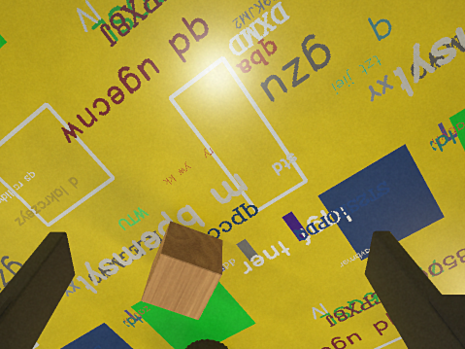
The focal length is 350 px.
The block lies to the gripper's left.
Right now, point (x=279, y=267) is 9 cm from the gripper tips.
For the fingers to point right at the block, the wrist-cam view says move down.
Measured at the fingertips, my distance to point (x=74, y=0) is 12 cm.
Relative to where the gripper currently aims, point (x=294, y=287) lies 4 cm right and 7 cm down.
